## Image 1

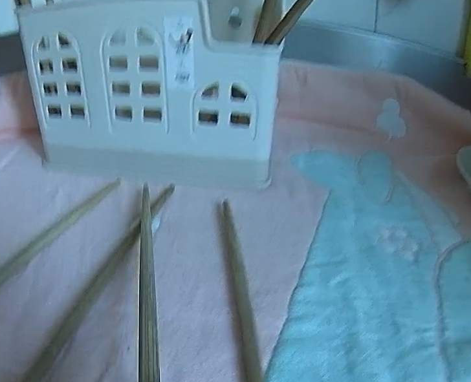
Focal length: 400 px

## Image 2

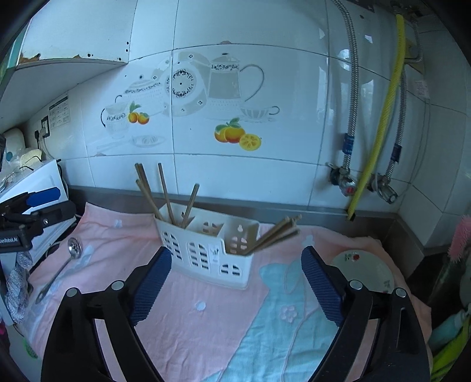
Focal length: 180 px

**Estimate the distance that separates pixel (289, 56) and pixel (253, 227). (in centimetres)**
35

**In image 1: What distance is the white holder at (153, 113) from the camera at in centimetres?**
28

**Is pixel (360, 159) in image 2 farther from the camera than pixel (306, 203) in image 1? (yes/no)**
Yes.

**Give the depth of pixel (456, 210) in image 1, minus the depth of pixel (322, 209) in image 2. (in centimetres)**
-10

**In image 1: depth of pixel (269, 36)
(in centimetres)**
26

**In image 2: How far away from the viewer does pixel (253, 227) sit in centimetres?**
32

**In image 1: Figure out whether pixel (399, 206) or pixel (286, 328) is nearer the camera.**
pixel (286, 328)

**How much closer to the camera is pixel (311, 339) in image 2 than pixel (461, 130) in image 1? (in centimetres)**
16

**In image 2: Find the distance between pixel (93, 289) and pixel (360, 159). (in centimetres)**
70

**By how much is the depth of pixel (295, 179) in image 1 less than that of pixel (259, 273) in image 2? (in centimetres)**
6

